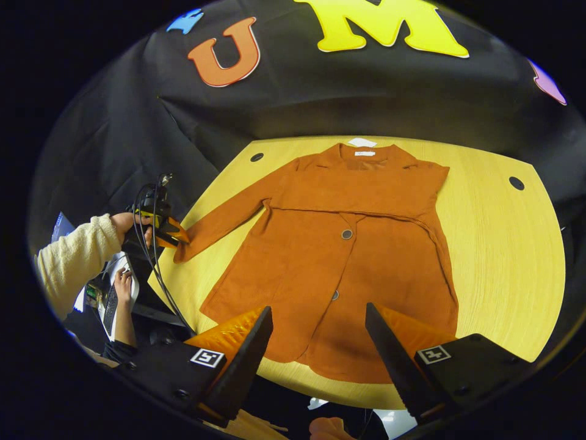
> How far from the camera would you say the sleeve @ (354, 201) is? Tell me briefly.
38.4 centimeters from the camera.
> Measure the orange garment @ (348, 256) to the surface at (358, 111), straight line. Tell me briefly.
Just about 46.5 centimeters.
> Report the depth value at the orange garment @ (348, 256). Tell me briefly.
Close to 31.8 centimeters.
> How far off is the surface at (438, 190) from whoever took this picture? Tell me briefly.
Close to 32.5 centimeters.
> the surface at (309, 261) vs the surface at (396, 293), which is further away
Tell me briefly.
Probably the surface at (309, 261).
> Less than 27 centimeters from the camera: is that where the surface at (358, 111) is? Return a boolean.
False
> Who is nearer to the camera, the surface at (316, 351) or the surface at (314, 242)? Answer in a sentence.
The surface at (316, 351) sits closer.
